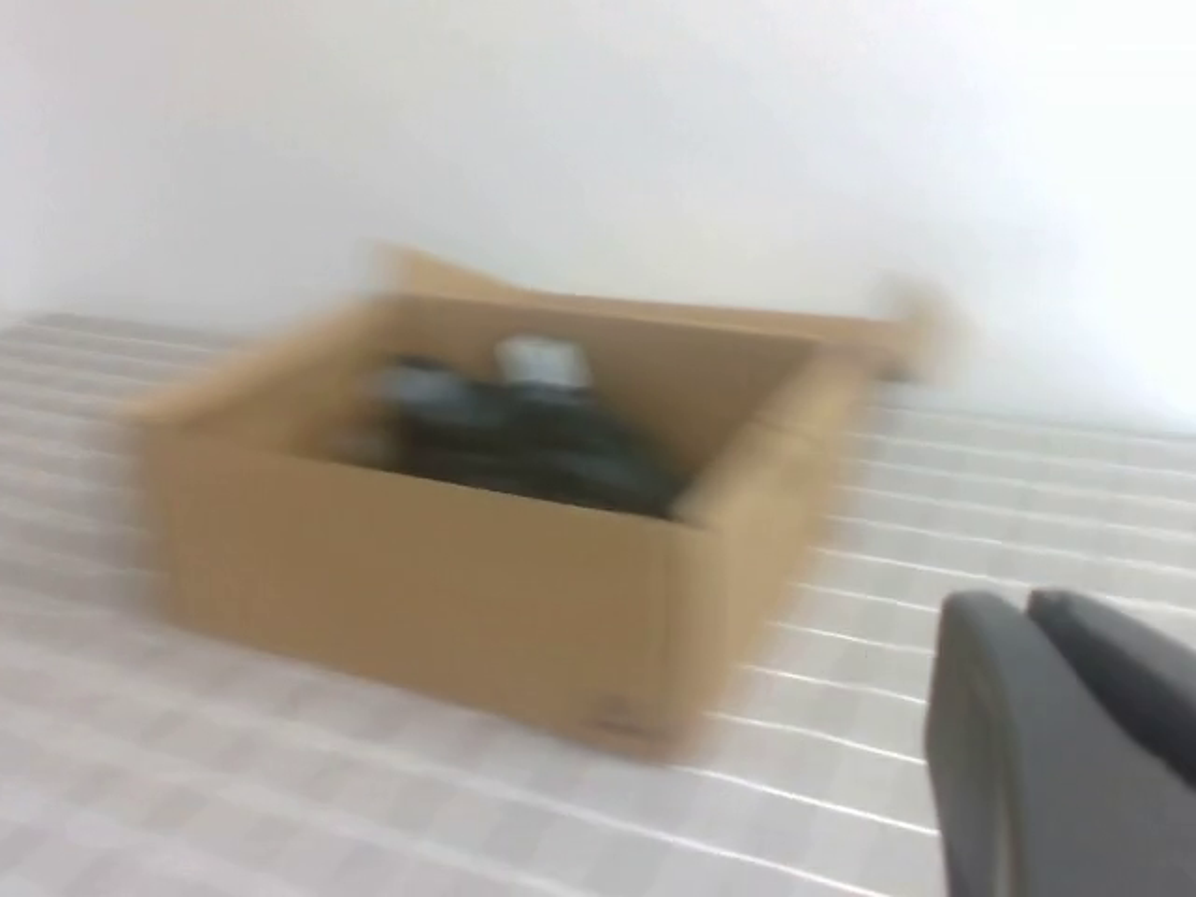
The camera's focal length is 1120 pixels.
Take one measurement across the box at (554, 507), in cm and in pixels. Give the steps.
Physical span ≈ 34.7 cm
Edges: (137, 461), (821, 537)
Span in the image = √((821 - 137)² + (537 - 461)²) = 688 px
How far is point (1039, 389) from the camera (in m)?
0.778
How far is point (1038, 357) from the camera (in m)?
0.770
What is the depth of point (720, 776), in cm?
47.3
